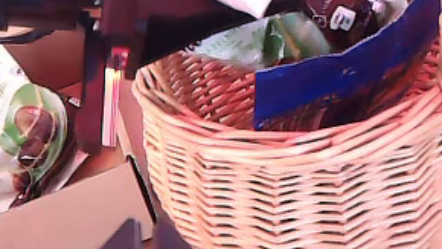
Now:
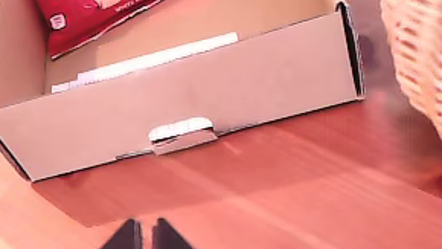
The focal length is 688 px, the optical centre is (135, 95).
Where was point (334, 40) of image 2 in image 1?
[128, 186]
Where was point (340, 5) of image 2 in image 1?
[129, 157]
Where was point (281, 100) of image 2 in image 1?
[93, 242]
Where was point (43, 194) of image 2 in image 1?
out of view
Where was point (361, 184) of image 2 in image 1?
out of view
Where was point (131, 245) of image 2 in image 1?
on the gripper
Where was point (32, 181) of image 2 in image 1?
out of view
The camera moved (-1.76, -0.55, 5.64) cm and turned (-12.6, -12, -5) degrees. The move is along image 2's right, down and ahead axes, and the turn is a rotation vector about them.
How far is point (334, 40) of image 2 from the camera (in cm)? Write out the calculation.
In image 1: (128, 186)
Lens distortion: small
With the camera's turn undone = (128, 186) rotated by (12.6, 12, 5) degrees = (273, 39)
Parallax in x = 273 − 334 = -61 px
Pixels from centre = 273 − 135 = 138 px
Depth = (focal length × move right − pixels from centre × move ahead) ÷ parallax = (688 × (-1.76) − 138 × 5.64) ÷ (-61) = (-1210.88 − 778.32) ÷ (-61) = -1989.2 ÷ (-61) = 32.6 cm
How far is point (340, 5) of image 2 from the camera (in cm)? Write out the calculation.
In image 1: (129, 157)
Lens distortion: small
With the camera's turn undone = (129, 157) rotated by (12.6, 12, 5) degrees = (277, 10)
Parallax in x = 277 − 340 = -63 px
Pixels from centre = 277 − 135 = 142 px
Depth = (focal length × move right − pixels from centre × move ahead) ÷ parallax = (688 × (-1.76) − 142 × 5.64) ÷ (-63) = (-1210.88 − 800.88) ÷ (-63) = -2011.76 ÷ (-63) = 31.9 cm
